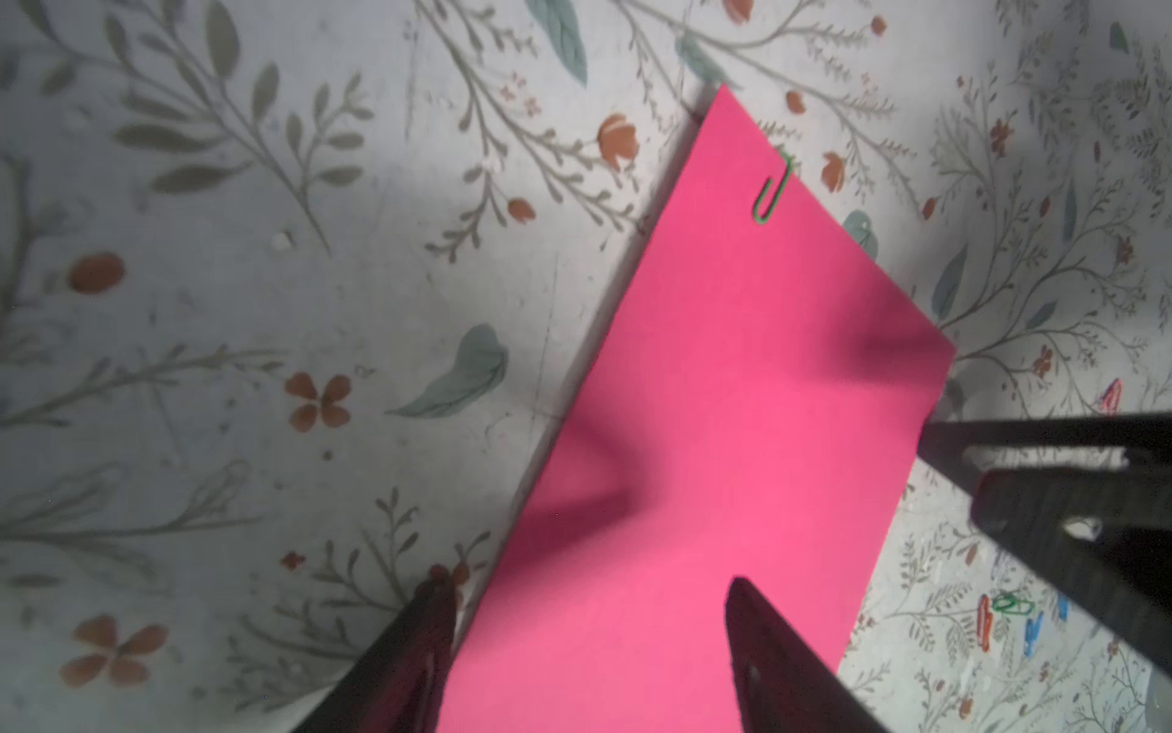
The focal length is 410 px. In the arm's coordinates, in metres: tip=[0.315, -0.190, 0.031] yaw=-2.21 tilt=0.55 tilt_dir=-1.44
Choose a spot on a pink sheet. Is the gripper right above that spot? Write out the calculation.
Pink sheet: pixel (730, 462)
Spot straight below the gripper: (562, 563)
Error right in the image ~ 0.055 m
Error up in the image ~ 0.020 m
Image right, in the arm's axes = (cos(yaw), sin(yaw)) = (cos(-2.21), sin(-2.21)) = (-0.597, -0.803)
Image up, in the arm's axes = (-sin(yaw), cos(yaw)) = (0.803, -0.597)
Move = error right * image right + error up * image up = 0.055 * (-0.597, -0.803) + 0.020 * (0.803, -0.597) = (-0.017, -0.056) m
Goal = tip + move = (0.315, -0.190) + (-0.017, -0.056) = (0.298, -0.246) m
Distance to move = sqrt((-0.017)**2 + (-0.056)**2) = 0.059 m
Lined up (within 0.02 m)? 0.059 >= 0.02, so no
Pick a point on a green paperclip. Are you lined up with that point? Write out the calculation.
Green paperclip: pixel (763, 217)
Spot straight below the gripper: (562, 563)
Error right in the image ~ 0.062 m
Error up in the image ~ 0.089 m
Image right, in the arm's axes = (cos(yaw), sin(yaw)) = (cos(-2.21), sin(-2.21)) = (-0.597, -0.803)
Image up, in the arm's axes = (-sin(yaw), cos(yaw)) = (0.803, -0.597)
Move = error right * image right + error up * image up = 0.062 * (-0.597, -0.803) + 0.089 * (0.803, -0.597) = (0.034, -0.103) m
Goal = tip + move = (0.315, -0.190) + (0.034, -0.103) = (0.349, -0.293) m
Distance to move = sqrt(0.034**2 + (-0.103)**2) = 0.108 m
Lined up (within 0.02 m)? 0.108 >= 0.02, so no
